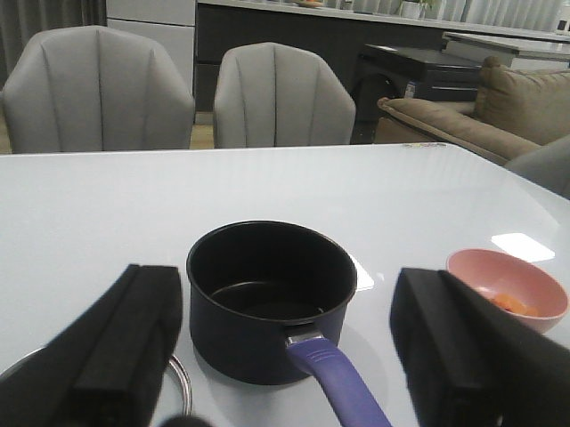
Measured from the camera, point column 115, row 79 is 126.4 cm away.
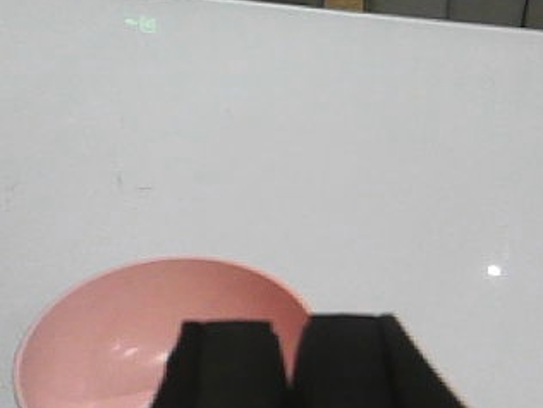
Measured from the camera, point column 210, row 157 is 63.5 cm away.
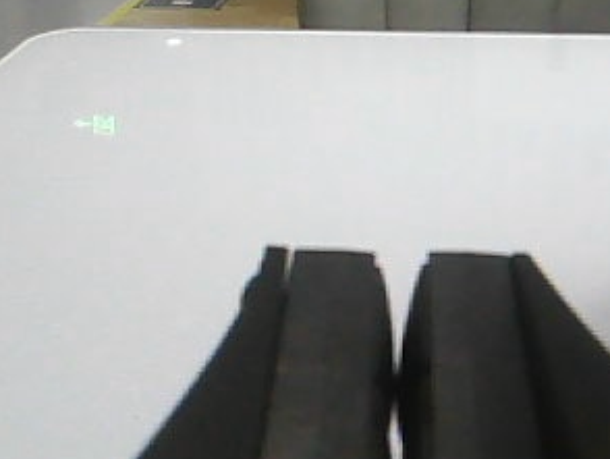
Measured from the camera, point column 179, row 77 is 79.9 cm away.
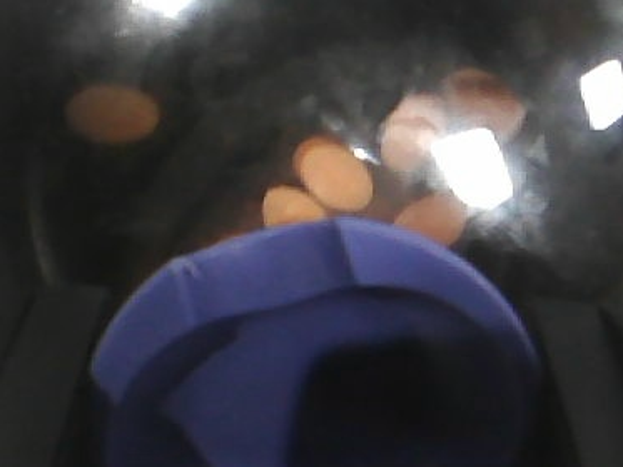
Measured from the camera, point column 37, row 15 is 13.8 cm away.
